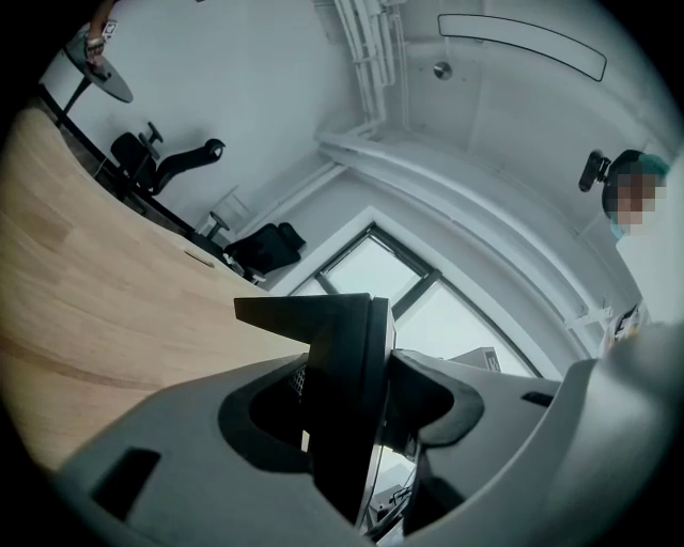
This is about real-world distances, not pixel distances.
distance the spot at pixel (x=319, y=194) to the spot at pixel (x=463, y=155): 6.1 ft
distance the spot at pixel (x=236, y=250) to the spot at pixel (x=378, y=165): 5.1 ft
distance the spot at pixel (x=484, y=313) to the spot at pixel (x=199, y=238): 7.9 ft
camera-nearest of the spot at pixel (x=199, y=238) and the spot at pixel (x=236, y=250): the spot at pixel (x=199, y=238)
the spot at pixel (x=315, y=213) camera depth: 5.9 ft
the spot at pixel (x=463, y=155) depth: 4.7 ft
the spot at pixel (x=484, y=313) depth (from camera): 3.9 ft
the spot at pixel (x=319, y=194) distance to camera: 6.3 ft
